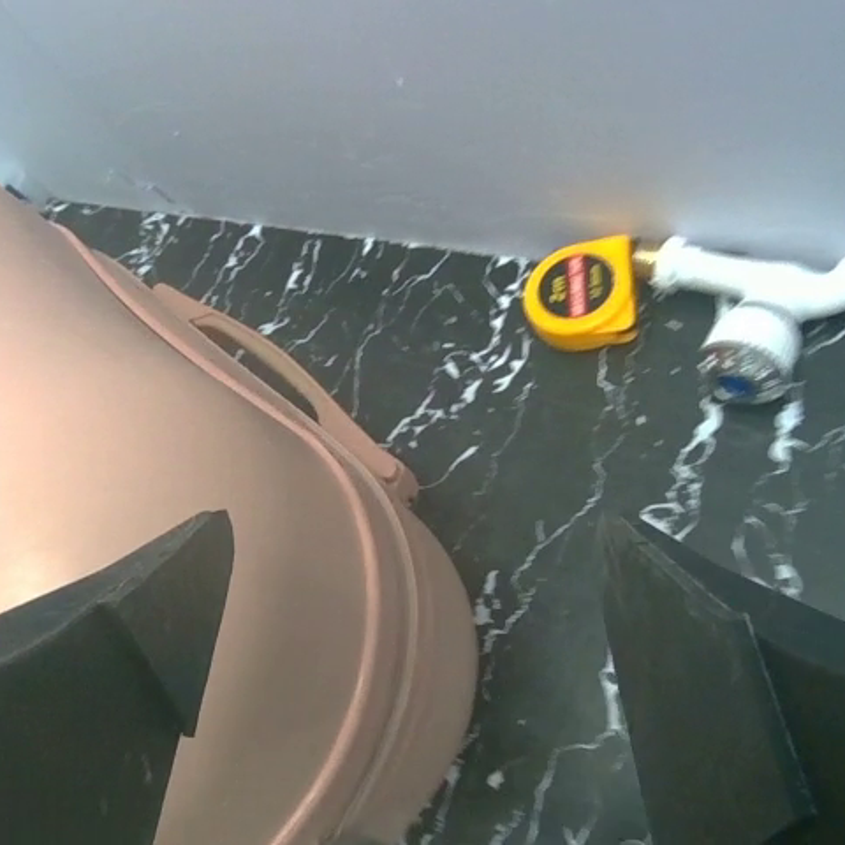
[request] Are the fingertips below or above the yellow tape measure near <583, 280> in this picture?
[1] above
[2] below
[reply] 2
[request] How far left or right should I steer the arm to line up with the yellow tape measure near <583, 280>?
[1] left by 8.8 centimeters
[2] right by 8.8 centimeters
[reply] 2
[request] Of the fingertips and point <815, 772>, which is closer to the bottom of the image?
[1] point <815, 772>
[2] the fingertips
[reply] 1
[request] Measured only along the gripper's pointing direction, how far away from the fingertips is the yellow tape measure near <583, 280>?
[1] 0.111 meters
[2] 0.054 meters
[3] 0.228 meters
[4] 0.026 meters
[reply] 3
